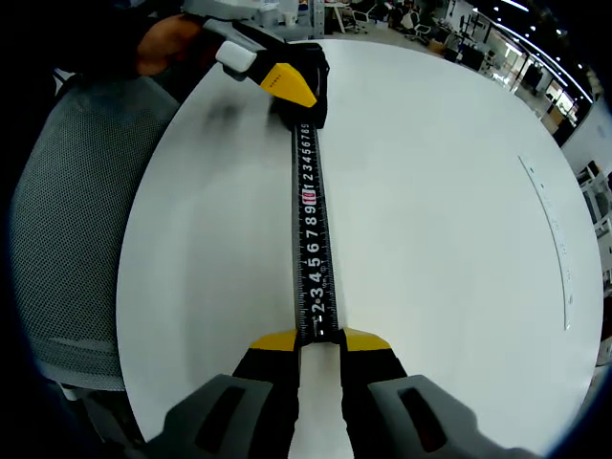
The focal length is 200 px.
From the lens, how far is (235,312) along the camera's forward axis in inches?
5.13

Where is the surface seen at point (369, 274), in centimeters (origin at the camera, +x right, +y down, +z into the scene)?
(4.0, 2.9, 13.8)

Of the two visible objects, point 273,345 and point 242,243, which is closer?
point 273,345

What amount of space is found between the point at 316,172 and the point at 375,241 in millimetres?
67

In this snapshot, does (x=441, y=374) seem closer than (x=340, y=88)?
Yes

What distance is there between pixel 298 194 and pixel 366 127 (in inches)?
4.91

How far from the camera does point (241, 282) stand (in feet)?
0.45

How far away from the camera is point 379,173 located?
0.17 metres

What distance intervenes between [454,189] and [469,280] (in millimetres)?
90

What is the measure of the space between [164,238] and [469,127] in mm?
416

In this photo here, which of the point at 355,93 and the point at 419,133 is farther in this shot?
the point at 355,93

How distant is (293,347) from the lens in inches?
3.31

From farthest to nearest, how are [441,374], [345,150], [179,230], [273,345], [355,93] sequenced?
1. [355,93]
2. [345,150]
3. [179,230]
4. [441,374]
5. [273,345]

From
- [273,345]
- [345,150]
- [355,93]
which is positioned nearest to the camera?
[273,345]

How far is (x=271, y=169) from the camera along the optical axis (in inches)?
6.86

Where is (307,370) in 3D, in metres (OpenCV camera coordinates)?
(-0.004, 0.092, 0.115)

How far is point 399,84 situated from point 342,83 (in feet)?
0.32

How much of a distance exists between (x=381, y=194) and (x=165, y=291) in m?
0.20

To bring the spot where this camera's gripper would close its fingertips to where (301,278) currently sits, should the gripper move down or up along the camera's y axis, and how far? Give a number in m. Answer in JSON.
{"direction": "up", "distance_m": 0.035}

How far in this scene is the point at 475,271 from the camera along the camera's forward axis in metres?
0.13

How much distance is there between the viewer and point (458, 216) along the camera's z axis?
0.15m

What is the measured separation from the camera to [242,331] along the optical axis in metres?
0.12

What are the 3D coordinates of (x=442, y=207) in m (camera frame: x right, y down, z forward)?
(0.117, -0.024, 0.156)

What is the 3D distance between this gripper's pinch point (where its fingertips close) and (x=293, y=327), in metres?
0.02

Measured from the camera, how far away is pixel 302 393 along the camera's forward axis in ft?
0.35

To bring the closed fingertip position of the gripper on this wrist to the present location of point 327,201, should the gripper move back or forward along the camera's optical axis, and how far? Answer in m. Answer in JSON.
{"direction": "forward", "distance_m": 0.035}

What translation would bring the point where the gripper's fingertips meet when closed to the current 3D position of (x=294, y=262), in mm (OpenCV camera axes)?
(-16, -43, 7)
